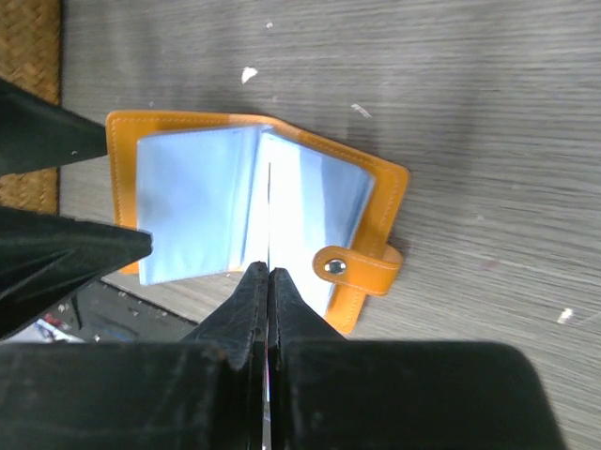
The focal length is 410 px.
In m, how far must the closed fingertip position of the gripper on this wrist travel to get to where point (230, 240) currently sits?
0.096

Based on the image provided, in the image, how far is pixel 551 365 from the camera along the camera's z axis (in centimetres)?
18.8

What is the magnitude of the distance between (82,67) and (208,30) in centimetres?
12.5

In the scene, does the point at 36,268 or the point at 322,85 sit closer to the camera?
the point at 36,268

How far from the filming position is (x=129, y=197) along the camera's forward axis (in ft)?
0.676

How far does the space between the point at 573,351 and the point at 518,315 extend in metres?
0.025

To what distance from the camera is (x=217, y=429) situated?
4.0 cm

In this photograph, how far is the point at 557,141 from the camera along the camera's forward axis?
6.09 inches

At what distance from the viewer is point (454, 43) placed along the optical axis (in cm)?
15.9

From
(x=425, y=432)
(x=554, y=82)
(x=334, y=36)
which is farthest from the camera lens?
(x=334, y=36)

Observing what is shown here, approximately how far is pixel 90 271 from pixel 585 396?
229 millimetres

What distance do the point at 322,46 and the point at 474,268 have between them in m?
0.123

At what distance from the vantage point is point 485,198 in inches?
6.91

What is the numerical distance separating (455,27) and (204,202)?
0.142 meters

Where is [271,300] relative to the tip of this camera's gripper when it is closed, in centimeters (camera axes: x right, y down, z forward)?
(0.4, 0.2, -4.4)

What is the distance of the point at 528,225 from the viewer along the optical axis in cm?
17.1

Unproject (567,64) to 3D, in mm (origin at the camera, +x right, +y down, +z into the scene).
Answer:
(92, -55, 144)

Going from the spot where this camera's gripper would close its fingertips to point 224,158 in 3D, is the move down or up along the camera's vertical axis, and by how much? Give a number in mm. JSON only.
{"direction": "up", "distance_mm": 52}

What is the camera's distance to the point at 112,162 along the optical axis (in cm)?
19.5

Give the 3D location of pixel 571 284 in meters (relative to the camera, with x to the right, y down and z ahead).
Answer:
(0.110, 0.024, 0.171)

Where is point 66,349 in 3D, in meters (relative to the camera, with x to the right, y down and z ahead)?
(-0.020, 0.010, 0.033)

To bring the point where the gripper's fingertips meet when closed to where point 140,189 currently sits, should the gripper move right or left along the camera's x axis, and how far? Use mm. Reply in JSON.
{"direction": "left", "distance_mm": 67}

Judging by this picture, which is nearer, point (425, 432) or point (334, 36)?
point (425, 432)

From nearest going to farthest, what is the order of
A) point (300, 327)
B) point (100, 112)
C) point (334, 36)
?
point (300, 327)
point (334, 36)
point (100, 112)

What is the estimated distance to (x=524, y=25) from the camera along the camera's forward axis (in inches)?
5.74

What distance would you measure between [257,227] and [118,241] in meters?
0.085

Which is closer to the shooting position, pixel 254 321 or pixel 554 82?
pixel 254 321
